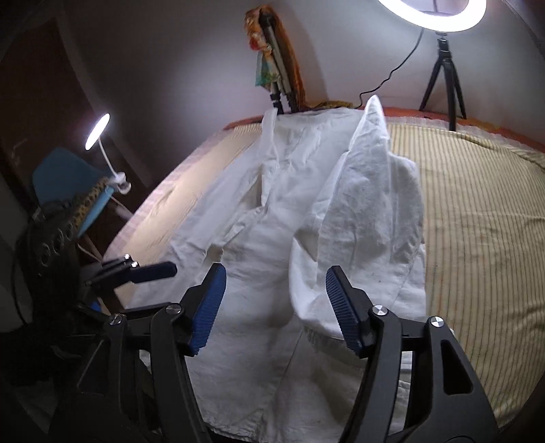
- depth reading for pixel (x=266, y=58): 41.3 cm
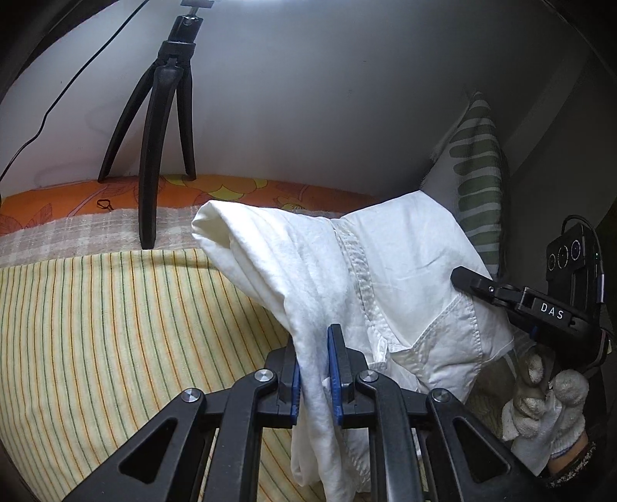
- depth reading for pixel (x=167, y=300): 15.0 cm
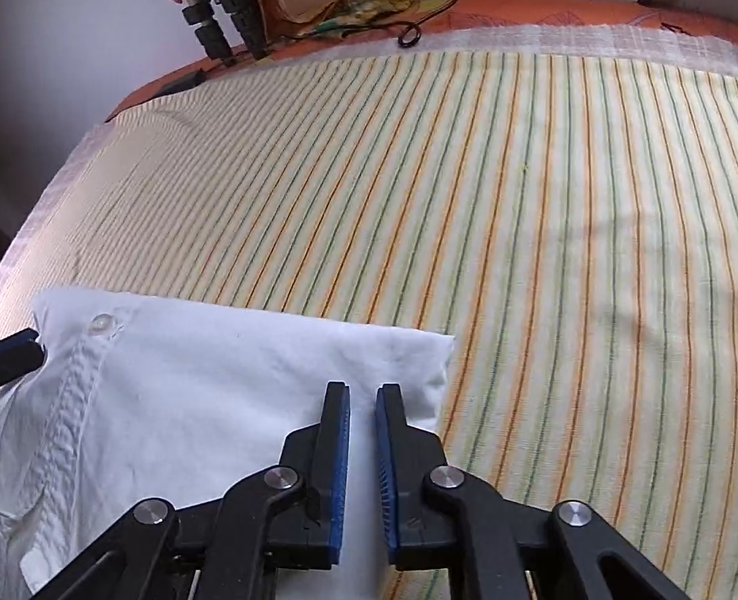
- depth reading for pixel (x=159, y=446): 11.7 cm
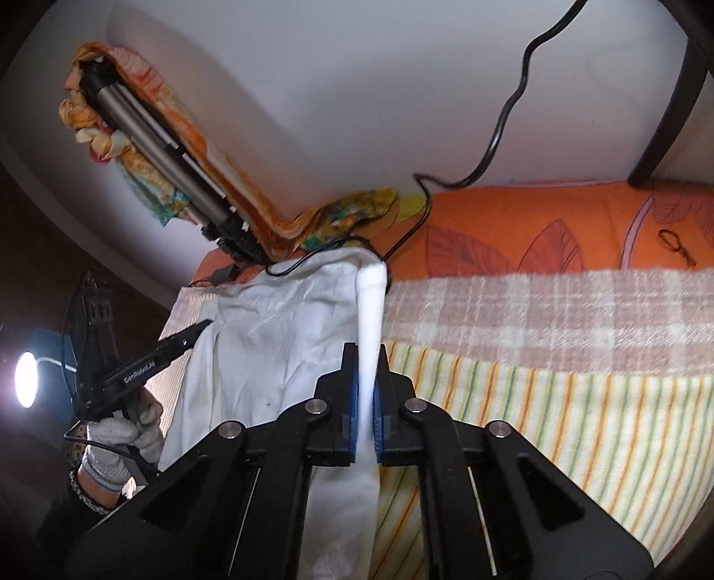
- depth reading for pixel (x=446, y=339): 13.9 cm
